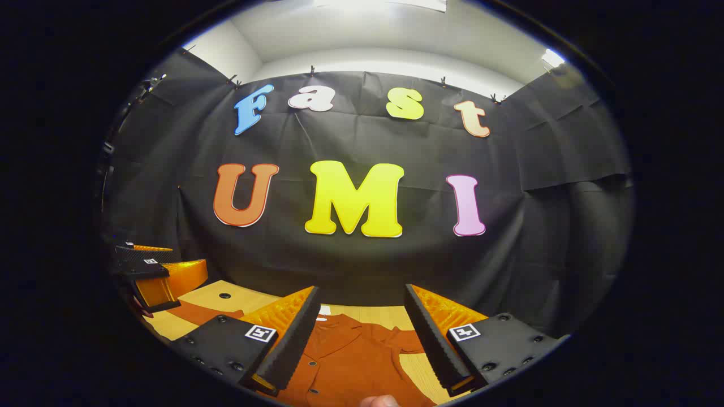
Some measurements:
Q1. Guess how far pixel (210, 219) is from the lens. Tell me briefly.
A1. Pixel (210, 219) is at a depth of 0.595 m.

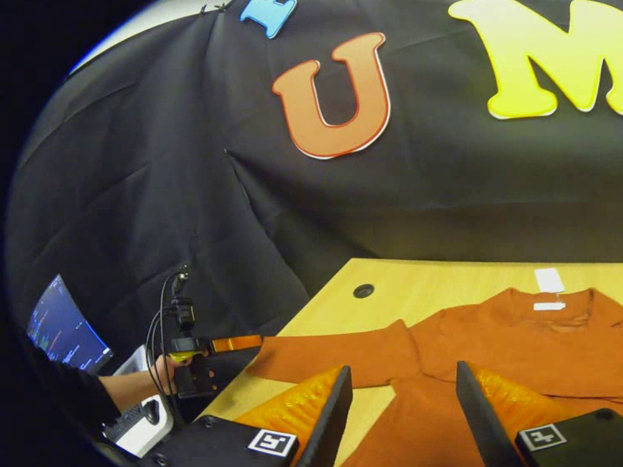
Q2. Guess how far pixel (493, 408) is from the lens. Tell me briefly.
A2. Pixel (493, 408) is at a depth of 0.067 m.

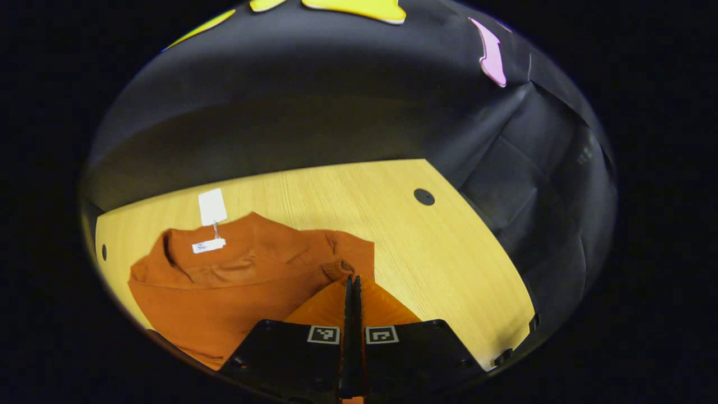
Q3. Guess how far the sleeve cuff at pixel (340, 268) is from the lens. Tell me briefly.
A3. The sleeve cuff at pixel (340, 268) is at a depth of 0.220 m.

